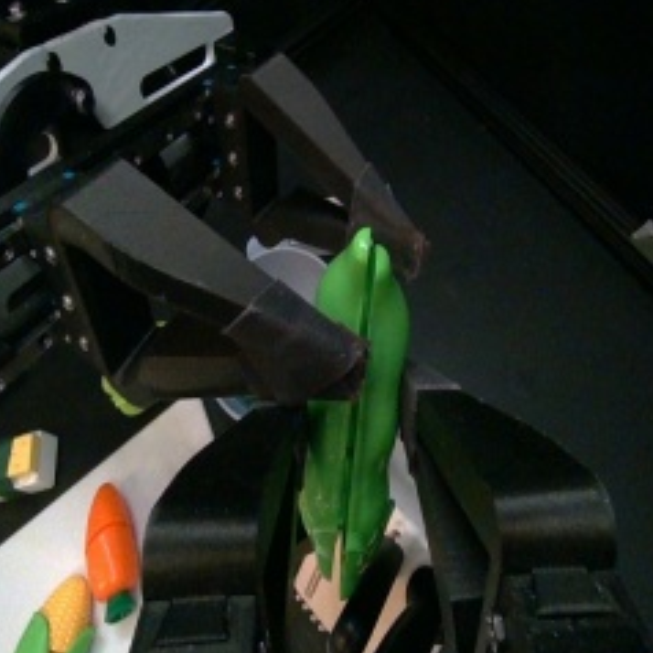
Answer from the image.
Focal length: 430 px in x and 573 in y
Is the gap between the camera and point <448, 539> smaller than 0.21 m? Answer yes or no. yes
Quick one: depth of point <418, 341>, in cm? 32.7 cm
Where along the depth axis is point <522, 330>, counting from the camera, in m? 0.314 m
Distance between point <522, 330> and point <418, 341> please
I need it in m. 0.076 m
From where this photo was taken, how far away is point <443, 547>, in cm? 10.7 cm
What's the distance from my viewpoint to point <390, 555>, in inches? 6.4 in
